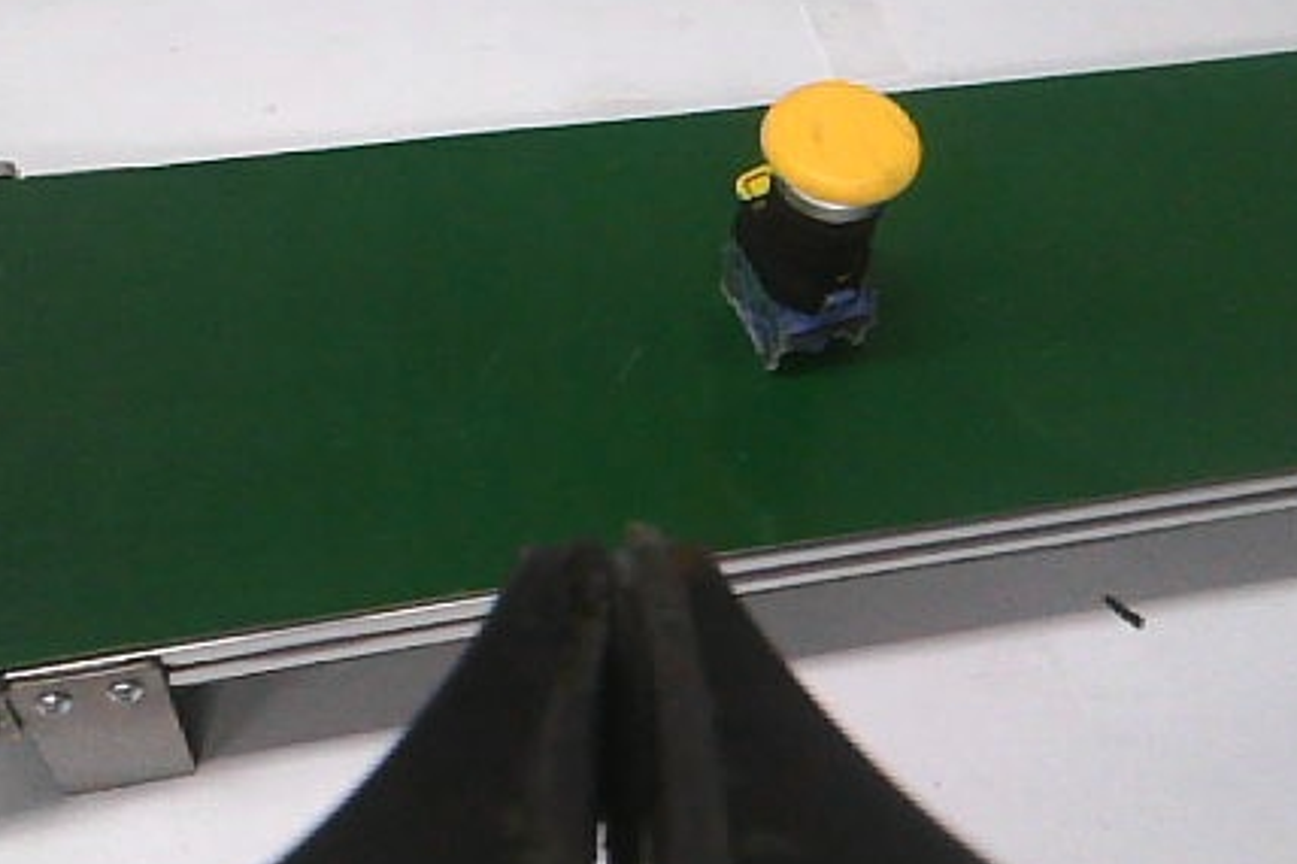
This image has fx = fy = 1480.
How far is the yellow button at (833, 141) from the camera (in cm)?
34.2
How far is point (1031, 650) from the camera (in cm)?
42.9
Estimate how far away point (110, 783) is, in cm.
38.1
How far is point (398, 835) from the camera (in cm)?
7.5
